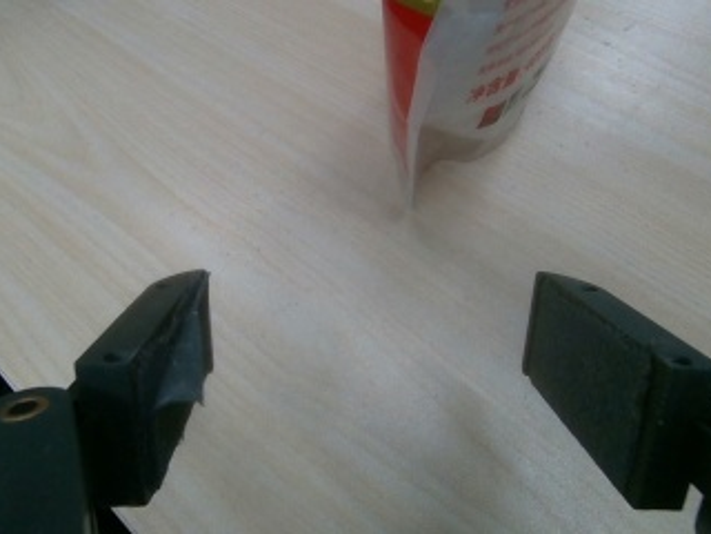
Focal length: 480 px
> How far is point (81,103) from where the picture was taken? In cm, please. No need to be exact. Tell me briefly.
The camera is separated from point (81,103) by 18 cm.
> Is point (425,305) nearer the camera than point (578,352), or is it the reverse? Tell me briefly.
Looking at point (425,305) and point (578,352), what sits nearer the lens is point (578,352).
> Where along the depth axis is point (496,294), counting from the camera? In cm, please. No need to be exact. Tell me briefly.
Seen from the camera, point (496,294) lies at a depth of 14 cm.
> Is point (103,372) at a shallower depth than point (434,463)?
yes
